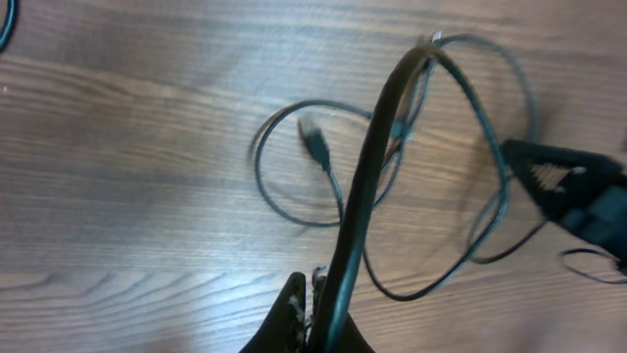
1. What's the camera depth reading for pixel (x=410, y=38)? Answer in cm. No need to be exact.
28
2. How much distance separates the camera from pixel (x=264, y=49)? Answer in cm. No need to be exact.
25
3. Which sits closer to the camera, pixel (x=32, y=240) or pixel (x=551, y=53), in this frame?
pixel (x=32, y=240)
4. I want to know how far pixel (x=264, y=49) is from pixel (x=253, y=199). Answer in cm. No need to be exact.
13
5. pixel (x=253, y=199) further than 14 cm from cam
Write 1 for yes and 0 for no.
1
6. What depth would a depth sensor at the camera report for pixel (x=17, y=50)? Answer in cm. No need to be exact.
20
7. I'd like the distance from the camera to pixel (x=308, y=155). Answer in cm. No need to be exact.
29
8. I want to know how far pixel (x=410, y=38) is from pixel (x=32, y=240). Answer in cm. No need to be exact.
35
